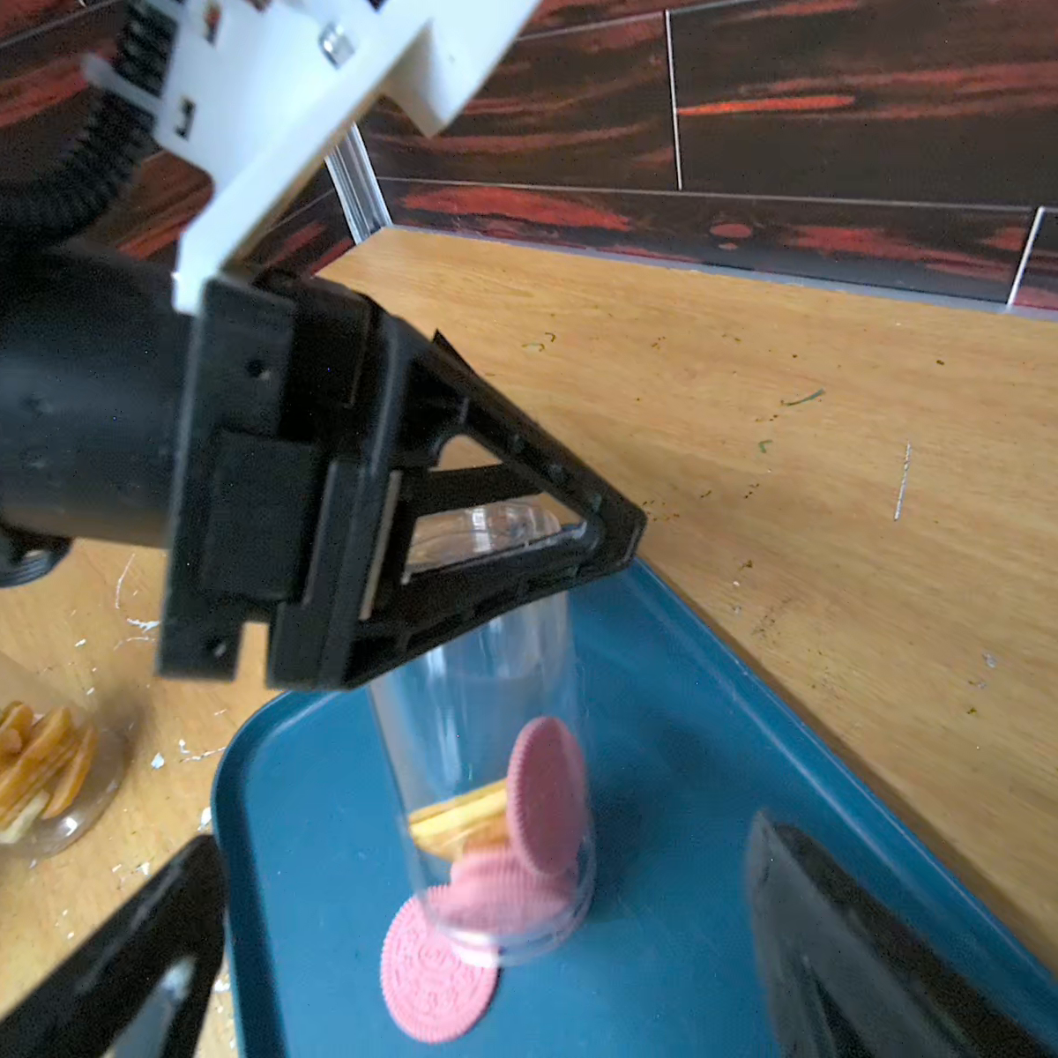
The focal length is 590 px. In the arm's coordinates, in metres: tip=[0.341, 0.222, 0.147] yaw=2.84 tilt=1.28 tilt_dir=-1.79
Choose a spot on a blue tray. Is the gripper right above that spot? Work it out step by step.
Blue tray: at (674, 734)
Where the gripper would land: (592, 1020)
Error right in the image ~ 0.043 m
Error up in the image ~ 0.084 m
Image right, in the arm's axes = (cos(yaw), sin(yaw)) = (cos(2.84), sin(2.84)) = (-0.955, 0.297)
Image up, in the arm's axes = (-sin(yaw), cos(yaw)) = (-0.297, -0.955)
Move = error right * image right + error up * image up = 0.043 * (-0.955, 0.297) + 0.084 * (-0.297, -0.955) = (-0.066, -0.067) m
Target = tip + move = (0.341, 0.222) + (-0.066, -0.067) = (0.275, 0.155) m
Length of the move = sqrt((-0.066)**2 + (-0.067)**2) = 0.094 m
Lined up (within 0.02 m)? 0.094 >= 0.02, so no
